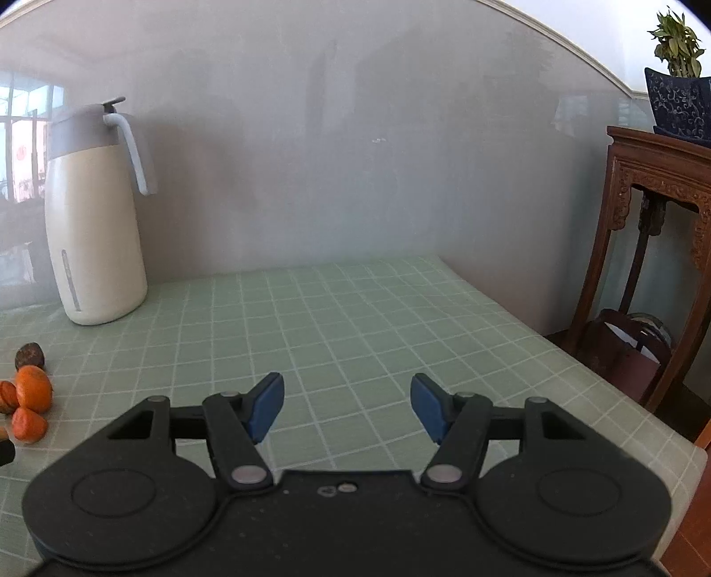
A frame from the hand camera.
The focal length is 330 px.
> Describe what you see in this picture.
A black gripper with blue fingertips is over a table with a green cloth, with a cream jug and some orange fruit-like items on the left, and a carved wooden stand holding a potted plant on the right.
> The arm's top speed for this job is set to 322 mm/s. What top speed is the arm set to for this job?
The arm's top speed is set to 322 mm/s.
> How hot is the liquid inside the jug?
The photo can't show whether there is any liquid in the jug or how hot it is.
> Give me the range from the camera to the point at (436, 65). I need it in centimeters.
44.3
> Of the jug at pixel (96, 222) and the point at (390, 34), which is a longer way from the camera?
point at (390, 34)
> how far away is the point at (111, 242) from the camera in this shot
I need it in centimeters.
31.0
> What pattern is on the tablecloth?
A grid of pale lines
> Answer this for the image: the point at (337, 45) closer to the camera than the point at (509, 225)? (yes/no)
yes
